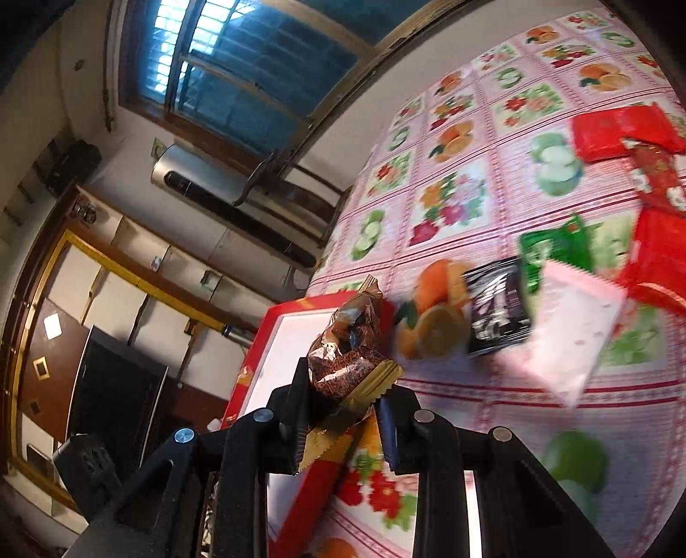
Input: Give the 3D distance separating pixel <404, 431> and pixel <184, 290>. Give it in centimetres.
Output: about 196.5 centimetres
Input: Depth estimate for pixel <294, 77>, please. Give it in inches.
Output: about 44.7 inches
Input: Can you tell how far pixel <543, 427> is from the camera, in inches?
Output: about 3.4 inches
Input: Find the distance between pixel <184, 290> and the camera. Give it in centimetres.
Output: about 167.0 centimetres
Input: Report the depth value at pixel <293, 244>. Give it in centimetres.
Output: about 183.4 centimetres
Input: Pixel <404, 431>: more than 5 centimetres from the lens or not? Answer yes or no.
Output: yes
